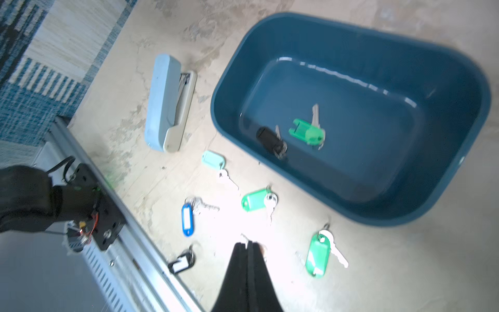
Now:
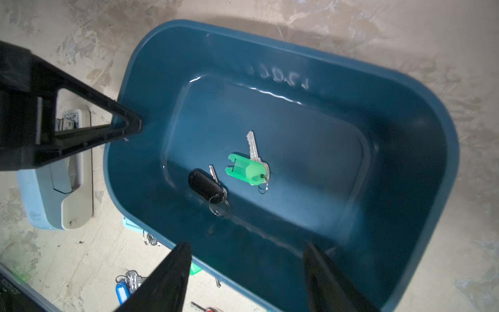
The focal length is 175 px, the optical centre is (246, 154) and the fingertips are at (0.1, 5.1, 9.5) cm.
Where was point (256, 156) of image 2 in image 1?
[316, 123]
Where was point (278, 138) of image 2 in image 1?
[339, 113]
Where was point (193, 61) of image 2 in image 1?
[281, 46]
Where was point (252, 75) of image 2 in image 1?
[324, 59]
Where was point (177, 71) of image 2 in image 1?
[267, 53]
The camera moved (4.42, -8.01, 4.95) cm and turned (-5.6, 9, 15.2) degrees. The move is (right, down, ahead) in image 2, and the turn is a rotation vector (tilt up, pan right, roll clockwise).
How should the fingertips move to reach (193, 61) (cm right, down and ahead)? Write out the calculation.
Same point in image 1: (281, 46)
Lens distortion: small, but non-square pixels can throw off triangulation
Depth: about 19.3 cm
Right of the camera: about -5.8 cm
Down from the camera: about -9.6 cm
Offset = (right, down, depth) - fingertips = (-5.8, -9.6, 19.3) - (0.1, 5.1, 9.5) = (-5.9, -14.7, 9.8) cm
Between the fingers? no
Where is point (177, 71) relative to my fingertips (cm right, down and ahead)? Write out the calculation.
Same point in image 1: (267, 53)
Lens distortion: small
With the camera's turn undone = (267, 53) rotated by (5.6, -9, -15.2) degrees = (209, 30)
Shift in y = 30 - 71 = -41 px
Pixels from centre = 30 - 154 = -124 px
Depth = (focal length * move down - pixels from centre * move ahead) / shift = (175 * (-8.01) - (-124) * 4.95) / (-41) = (-1401.75 - (-613.8)) / (-41) = -787.95 / (-41) = 19.2 cm
Right of the camera: about -7.5 cm
Down from the camera: about -8.5 cm
Offset = (right, down, depth) - fingertips = (-7.5, -8.5, 19.2) - (0.1, 5.1, 9.5) = (-7.6, -13.6, 9.7) cm
Between the fingers? no
